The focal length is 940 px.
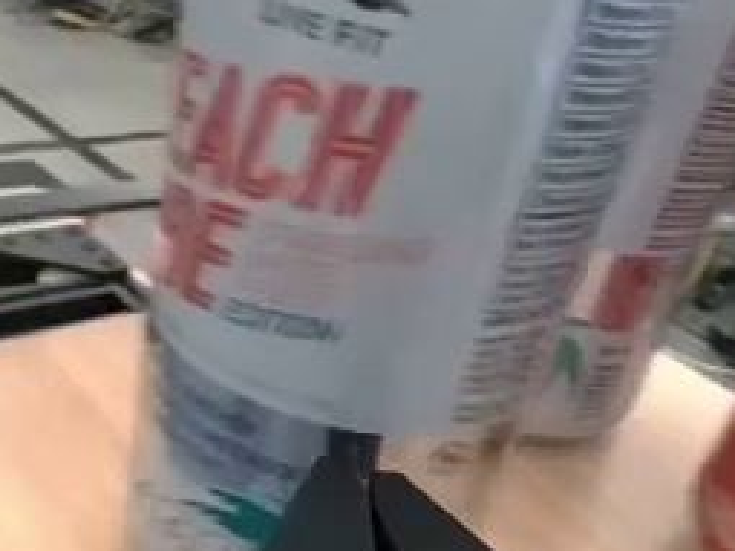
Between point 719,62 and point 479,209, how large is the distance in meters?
0.080

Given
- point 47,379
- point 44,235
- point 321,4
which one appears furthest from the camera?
point 44,235

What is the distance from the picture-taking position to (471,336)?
0.380 feet

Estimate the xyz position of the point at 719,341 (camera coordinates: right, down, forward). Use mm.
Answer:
(920, 182, 2563)

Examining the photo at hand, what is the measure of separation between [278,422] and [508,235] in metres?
0.036

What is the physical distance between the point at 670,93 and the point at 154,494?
4.28 inches

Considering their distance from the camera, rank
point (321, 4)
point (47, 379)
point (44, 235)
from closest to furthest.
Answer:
point (321, 4) < point (47, 379) < point (44, 235)

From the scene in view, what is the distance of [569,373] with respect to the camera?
19.7 centimetres

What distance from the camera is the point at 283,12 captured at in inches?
3.89

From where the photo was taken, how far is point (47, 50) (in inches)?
150.58

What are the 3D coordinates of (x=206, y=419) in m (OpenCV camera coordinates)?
(-0.021, 0.019, 0.119)

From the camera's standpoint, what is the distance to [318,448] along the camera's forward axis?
0.118 meters

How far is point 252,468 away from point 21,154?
2870 mm

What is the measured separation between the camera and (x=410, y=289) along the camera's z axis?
0.110 metres

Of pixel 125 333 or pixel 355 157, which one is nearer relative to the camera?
pixel 355 157

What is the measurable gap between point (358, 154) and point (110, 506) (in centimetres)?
8.7

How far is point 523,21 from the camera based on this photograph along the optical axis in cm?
10.0

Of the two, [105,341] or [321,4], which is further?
[105,341]

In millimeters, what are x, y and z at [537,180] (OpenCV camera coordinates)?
(19, -11, 112)

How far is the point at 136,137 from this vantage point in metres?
3.103

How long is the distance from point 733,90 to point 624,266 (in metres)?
0.036

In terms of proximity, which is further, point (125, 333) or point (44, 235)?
point (44, 235)

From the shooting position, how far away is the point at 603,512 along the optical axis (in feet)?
0.621
